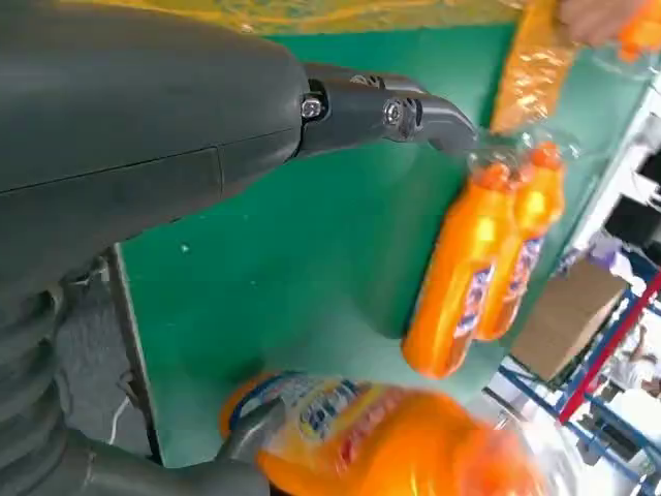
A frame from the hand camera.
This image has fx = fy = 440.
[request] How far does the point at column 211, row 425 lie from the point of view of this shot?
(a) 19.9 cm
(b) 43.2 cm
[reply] b
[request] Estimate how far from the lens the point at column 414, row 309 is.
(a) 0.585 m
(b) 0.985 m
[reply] a
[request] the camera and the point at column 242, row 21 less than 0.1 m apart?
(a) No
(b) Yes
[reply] a
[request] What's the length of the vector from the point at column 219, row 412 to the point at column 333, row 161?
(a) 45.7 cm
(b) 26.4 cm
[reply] b
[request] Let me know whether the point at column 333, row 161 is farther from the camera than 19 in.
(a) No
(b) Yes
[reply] a
